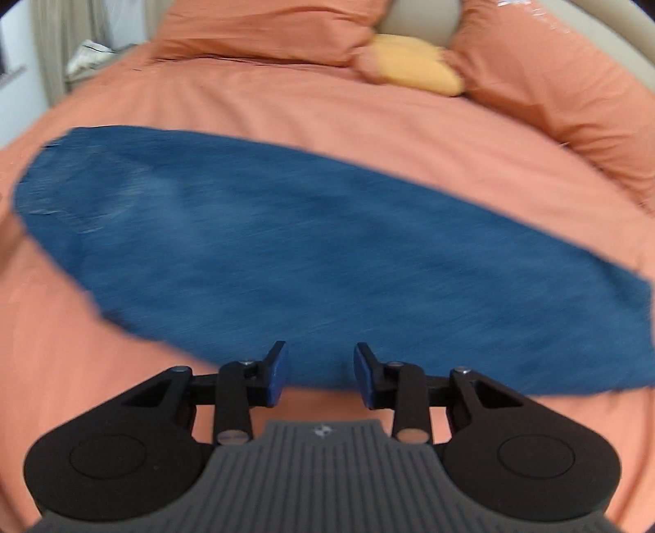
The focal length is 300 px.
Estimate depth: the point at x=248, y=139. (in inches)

13.6

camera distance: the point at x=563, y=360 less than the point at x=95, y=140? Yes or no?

Yes

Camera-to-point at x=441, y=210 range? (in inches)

12.2

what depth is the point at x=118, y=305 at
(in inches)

8.6

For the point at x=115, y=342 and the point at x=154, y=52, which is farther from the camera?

point at x=154, y=52

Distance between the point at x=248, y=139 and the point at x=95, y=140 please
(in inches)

10.1

